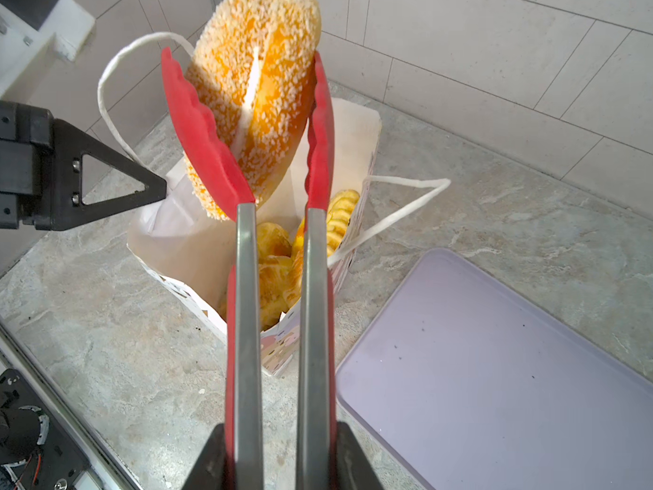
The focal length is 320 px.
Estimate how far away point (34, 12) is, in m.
0.196
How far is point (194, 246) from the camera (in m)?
0.312
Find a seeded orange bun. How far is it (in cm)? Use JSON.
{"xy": [251, 76], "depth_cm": 13.3}
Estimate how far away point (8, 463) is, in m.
0.404
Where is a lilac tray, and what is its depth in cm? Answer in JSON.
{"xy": [521, 423], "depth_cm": 39.0}
